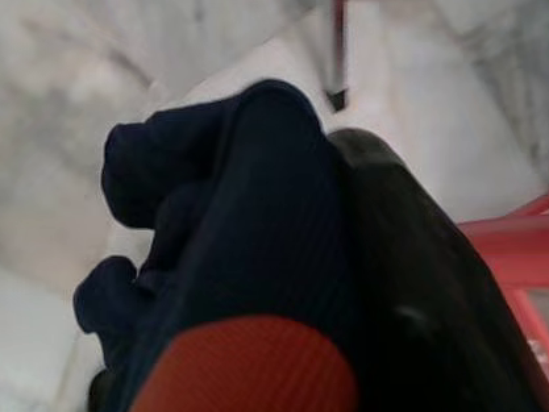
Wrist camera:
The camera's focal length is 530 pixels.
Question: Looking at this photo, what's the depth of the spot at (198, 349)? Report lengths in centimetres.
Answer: About 7.7cm

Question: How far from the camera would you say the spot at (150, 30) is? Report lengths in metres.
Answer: About 0.702m

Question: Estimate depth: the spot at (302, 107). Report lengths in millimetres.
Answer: About 86mm

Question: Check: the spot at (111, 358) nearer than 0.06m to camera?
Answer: Nope

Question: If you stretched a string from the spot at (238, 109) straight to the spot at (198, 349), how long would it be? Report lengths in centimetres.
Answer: About 3.9cm

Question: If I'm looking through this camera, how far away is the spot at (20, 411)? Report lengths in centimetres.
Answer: About 61.0cm

